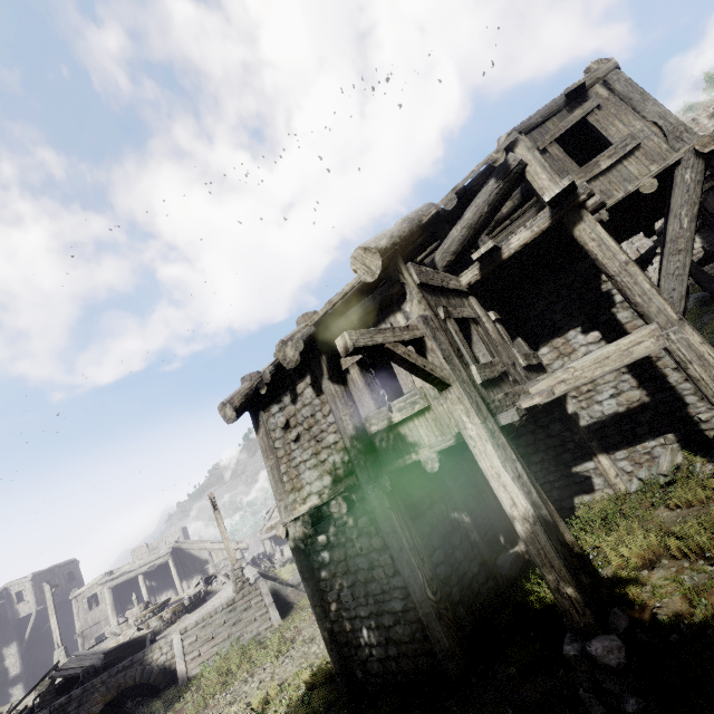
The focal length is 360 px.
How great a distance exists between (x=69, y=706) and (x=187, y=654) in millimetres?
4040

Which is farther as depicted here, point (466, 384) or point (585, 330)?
point (585, 330)

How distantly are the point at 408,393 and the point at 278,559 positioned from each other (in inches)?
1082

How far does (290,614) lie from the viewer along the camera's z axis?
15.5 meters

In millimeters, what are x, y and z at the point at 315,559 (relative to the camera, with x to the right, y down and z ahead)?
(-852, 4125, 7273)

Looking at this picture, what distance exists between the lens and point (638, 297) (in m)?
5.89

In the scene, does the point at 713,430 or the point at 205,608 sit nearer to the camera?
the point at 713,430

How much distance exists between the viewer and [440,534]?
256 inches

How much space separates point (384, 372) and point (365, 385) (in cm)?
476

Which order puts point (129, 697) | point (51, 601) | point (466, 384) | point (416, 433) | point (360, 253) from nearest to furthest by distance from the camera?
1. point (466, 384)
2. point (360, 253)
3. point (416, 433)
4. point (129, 697)
5. point (51, 601)

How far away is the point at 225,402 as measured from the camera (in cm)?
788

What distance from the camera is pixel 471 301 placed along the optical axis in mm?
7684

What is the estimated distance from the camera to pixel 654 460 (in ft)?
25.0

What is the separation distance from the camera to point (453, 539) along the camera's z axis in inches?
263

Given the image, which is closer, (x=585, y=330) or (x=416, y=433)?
(x=416, y=433)

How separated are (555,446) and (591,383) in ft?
5.86

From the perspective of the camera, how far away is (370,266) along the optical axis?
5.53 m

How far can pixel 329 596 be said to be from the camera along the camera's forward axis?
692 centimetres

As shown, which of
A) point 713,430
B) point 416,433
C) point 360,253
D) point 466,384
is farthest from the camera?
point 713,430

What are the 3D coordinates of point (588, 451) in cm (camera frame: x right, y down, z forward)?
(539, 219, 830)

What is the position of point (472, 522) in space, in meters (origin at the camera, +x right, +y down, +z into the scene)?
(2.33, 3.34, 7.20)

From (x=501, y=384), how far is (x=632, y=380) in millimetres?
3646

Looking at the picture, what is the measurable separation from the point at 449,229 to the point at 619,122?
4.16 m
